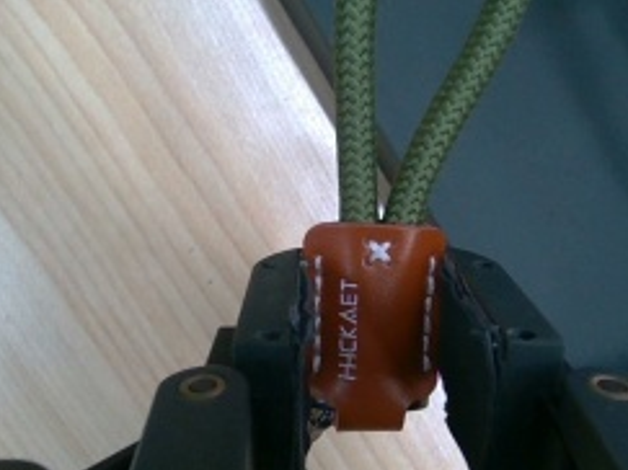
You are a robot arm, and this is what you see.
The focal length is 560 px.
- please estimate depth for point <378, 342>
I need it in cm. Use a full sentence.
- The distance from the camera to point <378, 342> comes out to 9.7 centimeters.
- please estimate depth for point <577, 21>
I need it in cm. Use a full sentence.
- The distance from the camera to point <577, 21> comes out to 22.9 centimeters.
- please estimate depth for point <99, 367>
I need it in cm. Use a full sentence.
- The distance from the camera to point <99, 367> comes out to 21.0 centimeters.
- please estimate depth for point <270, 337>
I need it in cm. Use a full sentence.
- The distance from the camera to point <270, 337> comes out to 7.7 centimeters.
